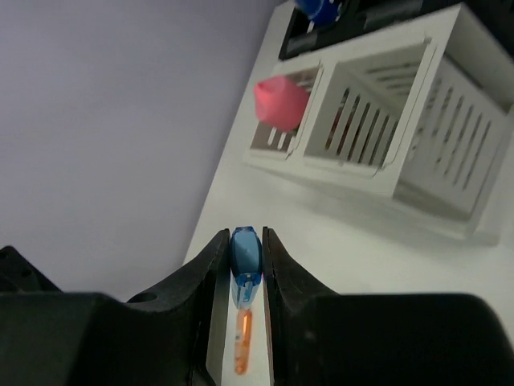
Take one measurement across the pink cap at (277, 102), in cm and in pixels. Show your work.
Actual size ≈ 4.0 cm
Opposite edges: (267, 124), (289, 79)
Apparent size = √((289 - 267)² + (124 - 79)²) = 50 px
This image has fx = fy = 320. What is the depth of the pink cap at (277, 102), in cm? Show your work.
Distance from the camera = focal length × actual size / apparent size = 320 × 4.0 / 50 = 25.6 cm
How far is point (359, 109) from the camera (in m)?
0.250
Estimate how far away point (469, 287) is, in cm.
23.9
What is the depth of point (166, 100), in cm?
66.1
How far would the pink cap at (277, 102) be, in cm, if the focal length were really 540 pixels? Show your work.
Distance from the camera = focal length × actual size / apparent size = 540 × 4.0 / 50 = 43.2 cm
